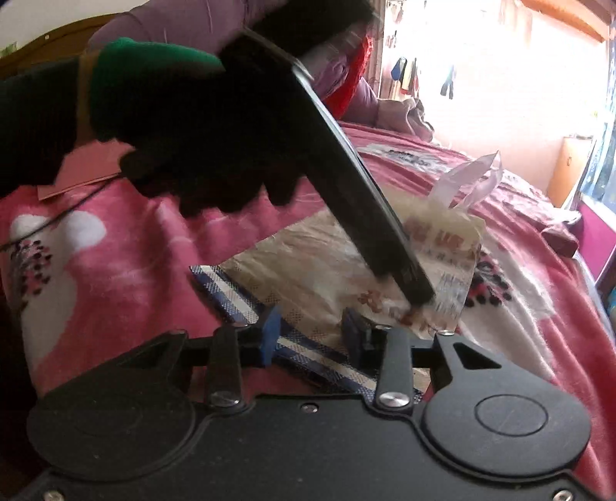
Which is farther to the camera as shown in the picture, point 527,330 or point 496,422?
point 527,330

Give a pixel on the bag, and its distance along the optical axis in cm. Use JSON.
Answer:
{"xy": [308, 262], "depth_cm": 20.9}

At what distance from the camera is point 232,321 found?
15.5 cm

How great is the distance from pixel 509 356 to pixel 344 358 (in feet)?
0.384

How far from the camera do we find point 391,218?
135mm

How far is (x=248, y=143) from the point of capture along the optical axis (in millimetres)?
133

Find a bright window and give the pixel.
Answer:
(481,77)

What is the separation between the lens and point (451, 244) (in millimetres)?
247

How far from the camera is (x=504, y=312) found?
182 mm

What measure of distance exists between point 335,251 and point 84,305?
7.33 inches

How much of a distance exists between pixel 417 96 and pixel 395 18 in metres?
1.050

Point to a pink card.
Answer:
(85, 166)

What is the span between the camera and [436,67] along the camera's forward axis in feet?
8.263

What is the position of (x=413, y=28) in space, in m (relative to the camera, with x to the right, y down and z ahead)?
(1.072, -2.268, 2.162)

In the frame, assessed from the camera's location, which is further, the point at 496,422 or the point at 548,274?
the point at 548,274

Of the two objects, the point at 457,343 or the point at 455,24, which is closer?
the point at 457,343

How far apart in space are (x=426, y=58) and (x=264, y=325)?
350.2 cm

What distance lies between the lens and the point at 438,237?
10.03 inches

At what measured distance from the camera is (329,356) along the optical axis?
144 mm

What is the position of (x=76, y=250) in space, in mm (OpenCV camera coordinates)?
(-196, 1, 182)
